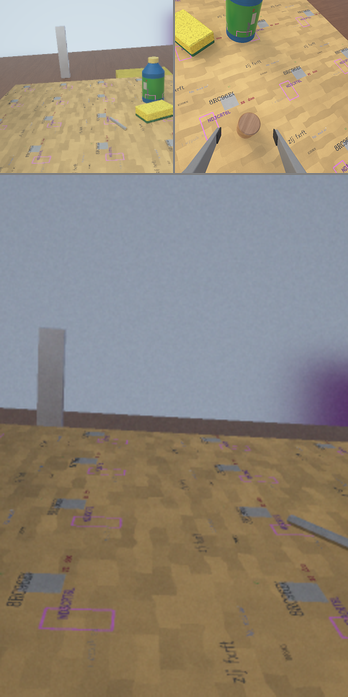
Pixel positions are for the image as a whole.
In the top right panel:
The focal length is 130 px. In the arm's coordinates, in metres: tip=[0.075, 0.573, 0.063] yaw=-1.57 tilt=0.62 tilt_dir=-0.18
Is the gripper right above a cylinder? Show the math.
Cylinder: pixel (248, 125)
Going straight down, the gripper lands at: (240, 139)
Error right in the image ~ 0.006 m
Error up in the image ~ 0.013 m
Image right, in the arm's axes = (cos(yaw), sin(yaw)) = (cos(-1.57), sin(-1.57)) = (0.001, -1.000)
Image up, in the arm's axes = (-sin(yaw), cos(yaw)) = (1.000, 0.001)
Move = error right * image right + error up * image up = 0.006 * (0.001, -1.000) + 0.013 * (1.000, 0.001) = (0.013, -0.006) m
Goal = tip + move = (0.075, 0.573) + (0.013, -0.006) = (0.088, 0.567) m
Length of the move = sqrt(0.013**2 + (-0.006)**2) = 0.014 m
Lined up (within 0.02 m)? 0.014 < 0.02, so yes
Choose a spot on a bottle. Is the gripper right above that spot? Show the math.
Bottle: pixel (242, 19)
Going straight down, the gripper lands at: (240, 139)
Error right in the image ~ -0.013 m
Error up in the image ~ 0.195 m
Image right, in the arm's axes = (cos(yaw), sin(yaw)) = (cos(-1.57), sin(-1.57)) = (0.001, -1.000)
Image up, in the arm's axes = (-sin(yaw), cos(yaw)) = (1.000, 0.001)
Move = error right * image right + error up * image up = -0.013 * (0.001, -1.000) + 0.195 * (1.000, 0.001) = (0.195, 0.013) m
Goal = tip + move = (0.075, 0.573) + (0.195, 0.013) = (0.270, 0.586) m
Length of the move = sqrt(0.195**2 + 0.013**2) = 0.195 m
Lined up (within 0.02 m)? 0.195 >= 0.02, so no
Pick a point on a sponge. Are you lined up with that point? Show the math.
Sponge: pixel (187, 32)
Going straight down, the gripper lands at: (240, 139)
Error right in the image ~ -0.110 m
Error up in the image ~ 0.177 m
Image right, in the arm's axes = (cos(yaw), sin(yaw)) = (cos(-1.57), sin(-1.57)) = (0.001, -1.000)
Image up, in the arm's axes = (-sin(yaw), cos(yaw)) = (1.000, 0.001)
Move = error right * image right + error up * image up = -0.110 * (0.001, -1.000) + 0.177 * (1.000, 0.001) = (0.177, 0.110) m
Goal = tip + move = (0.075, 0.573) + (0.177, 0.110) = (0.252, 0.683) m
Length of the move = sqrt(0.177**2 + 0.110**2) = 0.208 m
Lined up (within 0.02 m)? 0.208 >= 0.02, so no
